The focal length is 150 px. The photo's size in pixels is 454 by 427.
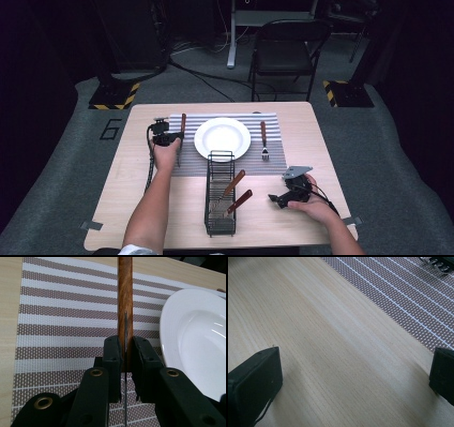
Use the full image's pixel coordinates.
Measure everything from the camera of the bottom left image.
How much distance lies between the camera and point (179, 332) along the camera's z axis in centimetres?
18.4

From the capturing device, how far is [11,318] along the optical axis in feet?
0.451

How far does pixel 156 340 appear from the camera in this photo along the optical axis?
18.9 cm

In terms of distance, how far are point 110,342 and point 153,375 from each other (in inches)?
1.28

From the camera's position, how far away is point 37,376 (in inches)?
4.87

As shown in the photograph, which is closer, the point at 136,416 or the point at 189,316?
the point at 136,416

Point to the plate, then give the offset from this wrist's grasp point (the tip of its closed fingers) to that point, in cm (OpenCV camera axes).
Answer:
(211, 338), offset (13.0, -1.3, 10.3)

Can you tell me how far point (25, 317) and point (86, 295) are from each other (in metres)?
0.071

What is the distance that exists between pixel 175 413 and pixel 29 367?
4.48 inches

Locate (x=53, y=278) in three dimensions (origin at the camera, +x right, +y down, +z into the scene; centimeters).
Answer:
(-6.8, -7.2, 17.5)

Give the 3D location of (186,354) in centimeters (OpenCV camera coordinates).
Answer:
(9.0, 1.5, 18.6)

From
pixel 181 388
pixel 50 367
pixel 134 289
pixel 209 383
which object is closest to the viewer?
pixel 181 388

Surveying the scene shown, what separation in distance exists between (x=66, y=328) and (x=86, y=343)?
0.025m

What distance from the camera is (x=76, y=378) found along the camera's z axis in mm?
134

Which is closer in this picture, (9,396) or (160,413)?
(160,413)

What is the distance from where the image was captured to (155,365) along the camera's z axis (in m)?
0.077

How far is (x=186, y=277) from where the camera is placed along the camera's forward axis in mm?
297

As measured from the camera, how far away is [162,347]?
138mm
